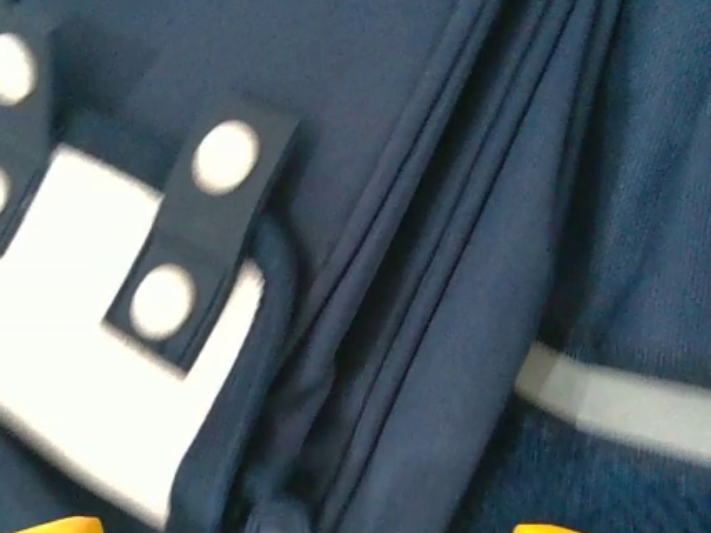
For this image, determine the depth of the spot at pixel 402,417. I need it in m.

The camera is 0.123 m from the spot at pixel 402,417.

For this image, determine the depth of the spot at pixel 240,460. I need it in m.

The camera is 0.123 m from the spot at pixel 240,460.

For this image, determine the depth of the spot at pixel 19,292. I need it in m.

The camera is 0.146 m from the spot at pixel 19,292.

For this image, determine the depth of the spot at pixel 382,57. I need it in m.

The camera is 0.129 m from the spot at pixel 382,57.

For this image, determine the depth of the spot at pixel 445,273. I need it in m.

The camera is 0.125 m from the spot at pixel 445,273.

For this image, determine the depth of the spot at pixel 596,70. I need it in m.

The camera is 0.130 m from the spot at pixel 596,70.

